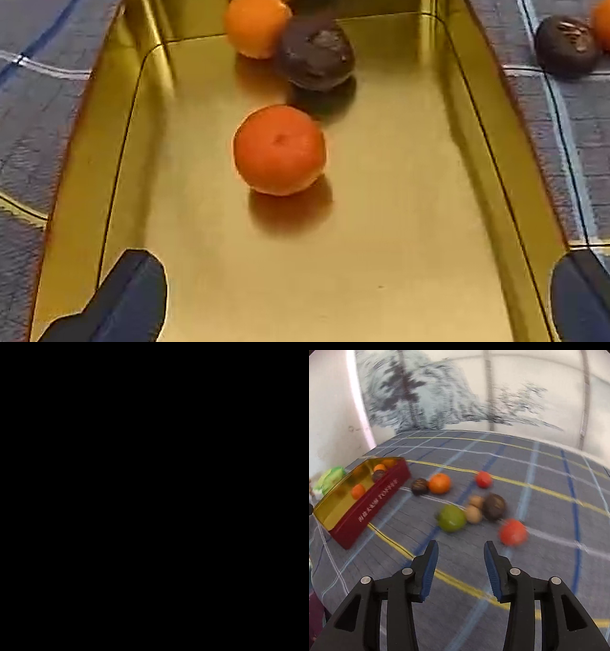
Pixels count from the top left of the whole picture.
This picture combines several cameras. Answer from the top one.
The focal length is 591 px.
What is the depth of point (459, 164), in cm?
26.5
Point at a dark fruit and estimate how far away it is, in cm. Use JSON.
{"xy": [316, 52], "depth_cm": 28.8}
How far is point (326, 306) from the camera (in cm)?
21.7
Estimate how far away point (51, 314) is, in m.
0.169
